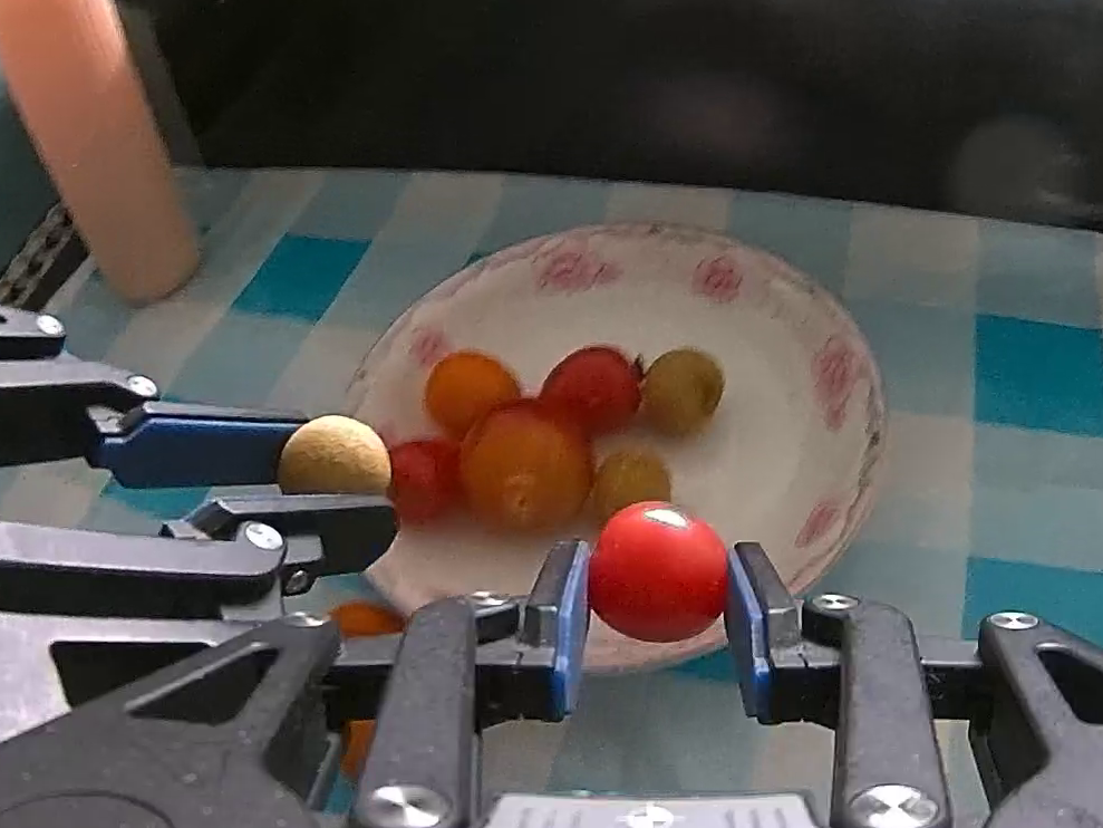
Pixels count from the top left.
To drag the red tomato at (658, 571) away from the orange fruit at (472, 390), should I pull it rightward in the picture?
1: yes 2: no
1: yes
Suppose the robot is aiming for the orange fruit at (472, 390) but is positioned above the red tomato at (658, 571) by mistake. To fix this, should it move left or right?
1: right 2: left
2: left
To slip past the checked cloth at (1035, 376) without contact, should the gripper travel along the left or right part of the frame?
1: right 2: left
2: left
